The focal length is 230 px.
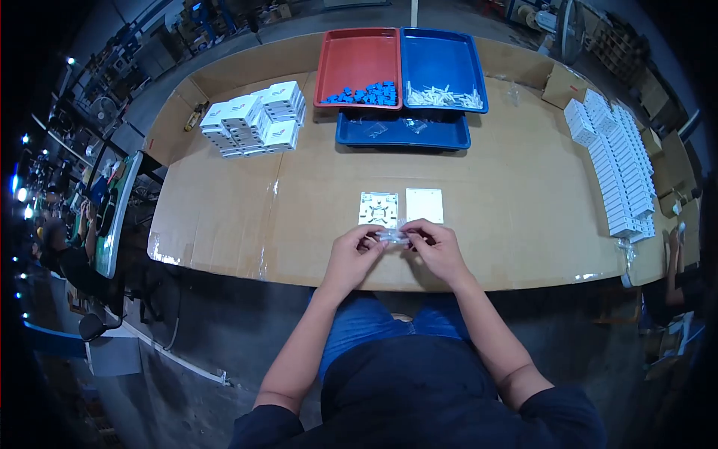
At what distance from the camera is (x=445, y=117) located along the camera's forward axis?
582 millimetres

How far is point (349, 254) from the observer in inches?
15.15

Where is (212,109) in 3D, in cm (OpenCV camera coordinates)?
(-43.8, -34.8, 48.6)

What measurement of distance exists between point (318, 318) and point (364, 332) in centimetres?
14.8

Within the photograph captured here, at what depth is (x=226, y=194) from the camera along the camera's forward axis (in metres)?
0.585

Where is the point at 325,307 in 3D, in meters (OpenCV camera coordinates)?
(-0.067, 0.128, 0.368)

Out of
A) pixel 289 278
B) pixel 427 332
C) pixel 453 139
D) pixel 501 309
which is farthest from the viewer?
pixel 501 309

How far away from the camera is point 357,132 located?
1.957ft

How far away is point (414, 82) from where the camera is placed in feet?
1.801

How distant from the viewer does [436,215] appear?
20.35 inches

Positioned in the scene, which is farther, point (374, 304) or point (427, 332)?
point (374, 304)

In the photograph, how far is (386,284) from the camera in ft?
1.605

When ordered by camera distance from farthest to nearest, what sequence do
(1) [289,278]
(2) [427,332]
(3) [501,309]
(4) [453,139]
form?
(3) [501,309] → (4) [453,139] → (1) [289,278] → (2) [427,332]

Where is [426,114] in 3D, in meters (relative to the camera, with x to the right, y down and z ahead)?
(0.175, -0.334, 0.585)

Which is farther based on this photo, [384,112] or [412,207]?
[384,112]

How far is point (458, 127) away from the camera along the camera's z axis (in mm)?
561

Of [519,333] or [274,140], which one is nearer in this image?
[274,140]

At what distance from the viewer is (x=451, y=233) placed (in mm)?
382

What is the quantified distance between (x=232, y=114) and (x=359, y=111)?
0.357 m

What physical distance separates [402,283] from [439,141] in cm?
38.5

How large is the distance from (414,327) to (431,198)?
29.8 cm

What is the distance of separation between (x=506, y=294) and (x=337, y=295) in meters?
0.943

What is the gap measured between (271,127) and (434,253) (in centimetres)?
57.2
